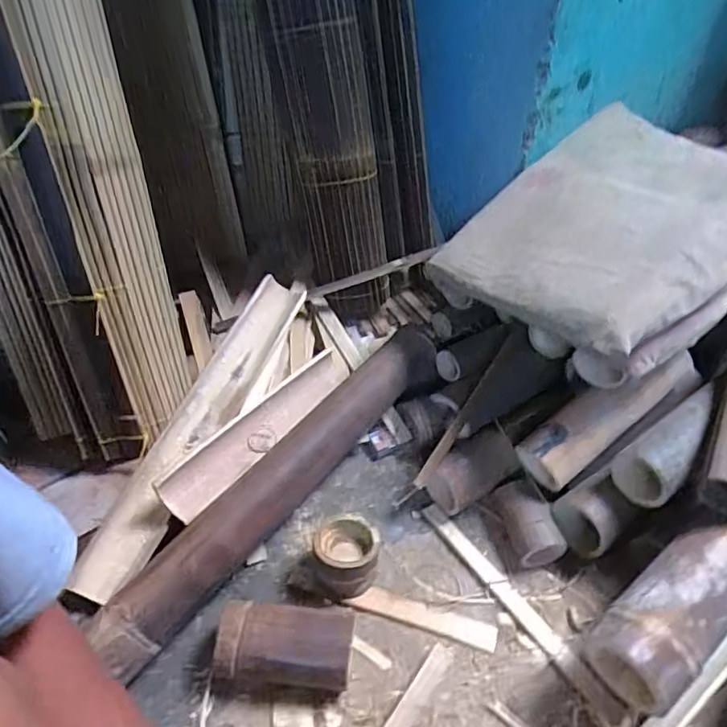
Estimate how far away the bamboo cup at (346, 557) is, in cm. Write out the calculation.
Edge pixels: (346, 515), (346, 599)
Actual size ≈ 9.9 cm
Size in pixels = 599 − 515 = 84 px
Focal length ≈ 540 px
Depth = focal length × actual size ÷ size in pixels = 540 × 9.9 ÷ 84 = 63.6 cm
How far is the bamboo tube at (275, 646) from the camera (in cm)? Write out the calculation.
Edge pixels: (214, 640), (350, 654)
Actual size ≈ 14.4 cm
Size in pixels = √((350 − 214)² + (654 − 640)²) = 137 px
Depth = focal length × actual size ÷ size in pixels = 540 × 14.4 ÷ 137 = 56.8 cm
